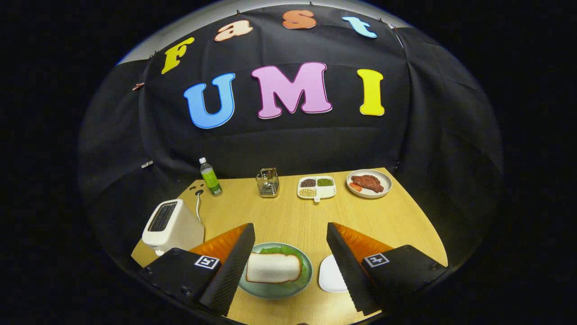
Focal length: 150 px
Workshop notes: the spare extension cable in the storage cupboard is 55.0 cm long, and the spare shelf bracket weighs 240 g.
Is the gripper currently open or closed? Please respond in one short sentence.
The gripper is open.
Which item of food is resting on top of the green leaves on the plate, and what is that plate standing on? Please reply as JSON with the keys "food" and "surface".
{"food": "white bread", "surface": "wooden table"}
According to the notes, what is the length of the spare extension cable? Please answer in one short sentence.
The spare extension cable is 55.0 cm long.
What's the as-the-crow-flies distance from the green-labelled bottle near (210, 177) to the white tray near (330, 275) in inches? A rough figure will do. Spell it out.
Twenty-five inches.
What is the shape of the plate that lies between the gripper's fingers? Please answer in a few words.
Round.
